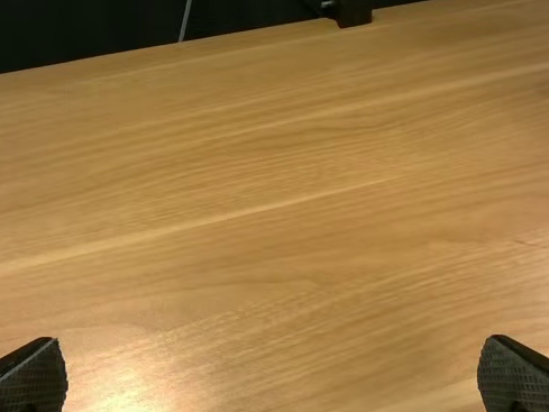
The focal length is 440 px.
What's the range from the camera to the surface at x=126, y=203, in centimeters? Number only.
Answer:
33.5
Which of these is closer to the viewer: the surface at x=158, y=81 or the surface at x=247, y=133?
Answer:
surface at x=247, y=133
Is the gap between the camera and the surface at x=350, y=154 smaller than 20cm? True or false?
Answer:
false
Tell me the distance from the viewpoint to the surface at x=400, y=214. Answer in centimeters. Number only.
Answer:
30.6
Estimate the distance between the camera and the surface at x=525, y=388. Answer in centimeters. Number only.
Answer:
6.8
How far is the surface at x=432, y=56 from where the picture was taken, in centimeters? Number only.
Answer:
49.1
